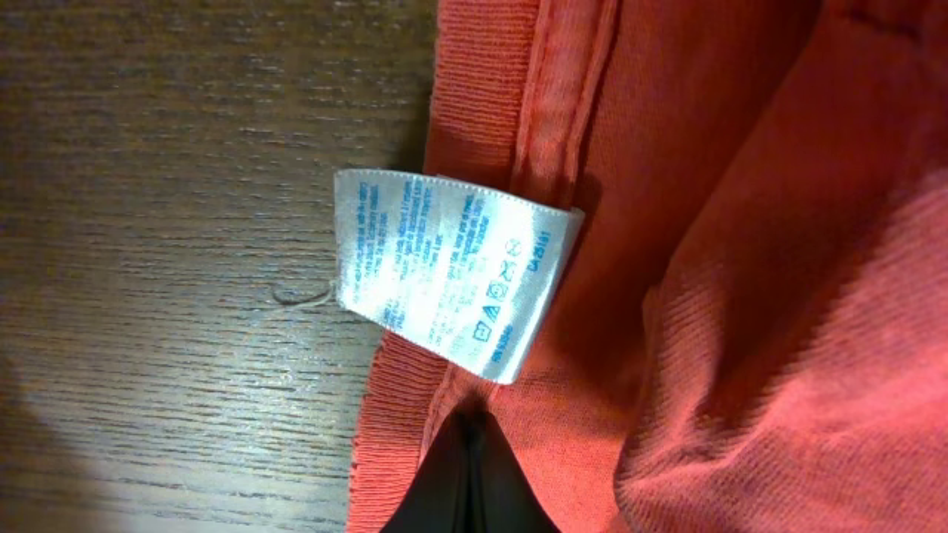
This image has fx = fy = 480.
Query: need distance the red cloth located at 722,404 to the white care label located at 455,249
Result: ~2.1 inches
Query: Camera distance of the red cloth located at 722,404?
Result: ~3.2 inches
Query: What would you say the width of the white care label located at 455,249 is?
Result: ~1.5 inches
